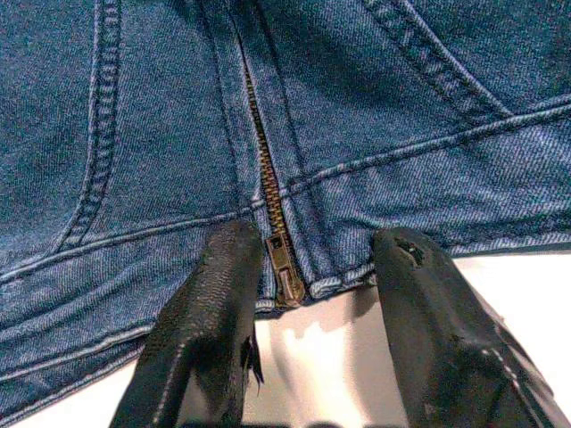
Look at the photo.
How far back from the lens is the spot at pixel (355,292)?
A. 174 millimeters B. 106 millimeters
B

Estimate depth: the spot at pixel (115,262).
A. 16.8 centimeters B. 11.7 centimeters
B

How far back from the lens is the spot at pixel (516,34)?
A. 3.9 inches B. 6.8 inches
A

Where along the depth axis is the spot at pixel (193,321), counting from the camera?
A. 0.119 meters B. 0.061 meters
B

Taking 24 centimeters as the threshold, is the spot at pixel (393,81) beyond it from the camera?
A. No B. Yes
A

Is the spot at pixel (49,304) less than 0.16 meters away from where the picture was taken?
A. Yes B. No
A

